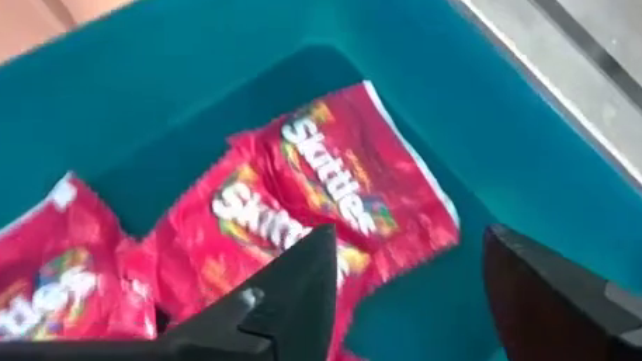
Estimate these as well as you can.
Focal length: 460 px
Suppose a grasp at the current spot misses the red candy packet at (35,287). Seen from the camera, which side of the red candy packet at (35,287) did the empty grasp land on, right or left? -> Right.
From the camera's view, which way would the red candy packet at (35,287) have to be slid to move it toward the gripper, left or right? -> Right.
